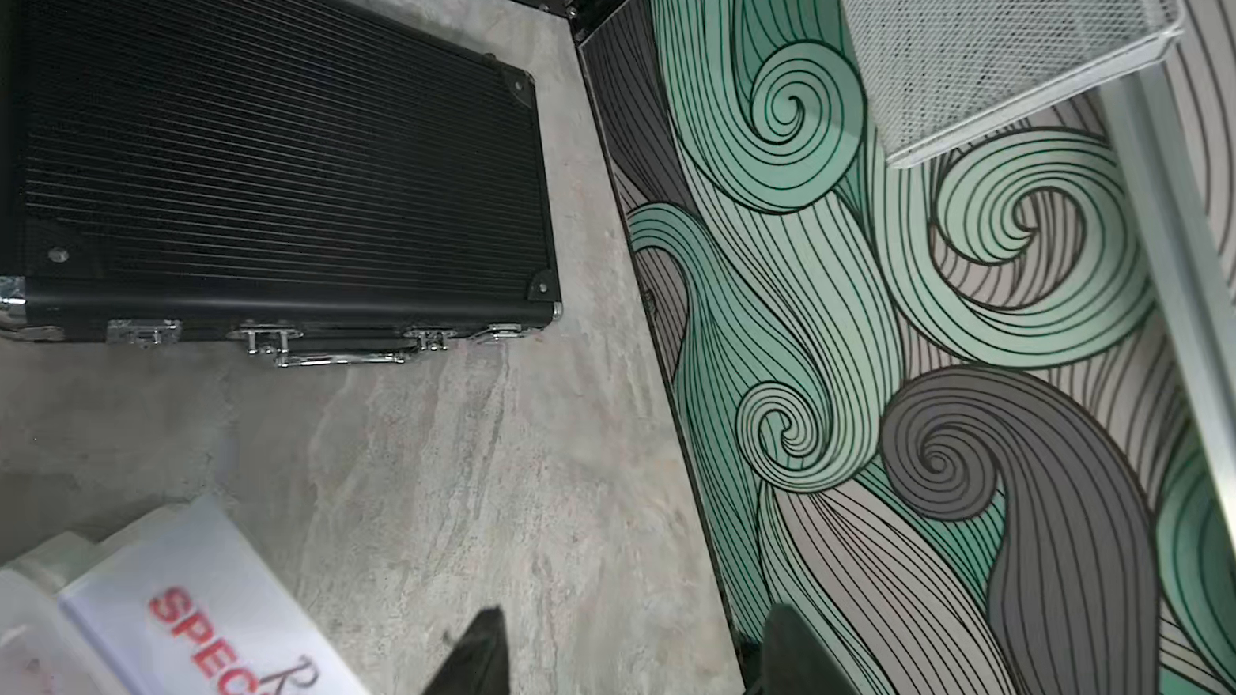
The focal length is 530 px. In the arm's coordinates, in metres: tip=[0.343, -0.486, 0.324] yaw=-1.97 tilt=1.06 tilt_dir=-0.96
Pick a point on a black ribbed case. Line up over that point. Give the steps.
Black ribbed case: at (252, 156)
Spot straight below the gripper: (261, 564)
Error right in the picture ≈ -0.057 m
Error up in the picture ≈ 0.197 m
Picture right, in the arm's axes = (cos(yaw), sin(yaw)) = (cos(-1.97), sin(-1.97)) = (-0.389, -0.921)
Picture up, in the arm's axes = (-sin(yaw), cos(yaw)) = (0.921, -0.389)
Move = error right × picture right + error up × picture up = -0.057 × (-0.389, -0.921) + 0.197 × (0.921, -0.389) = (0.204, -0.024) m
Goal = tip + move = (0.343, -0.486) + (0.204, -0.024) = (0.547, -0.510) m
Distance to move = √(0.204² + (-0.024)²) = 0.205 m
Lined up to begin with (within 0.02 m)? 0.205 ≥ 0.02, so no
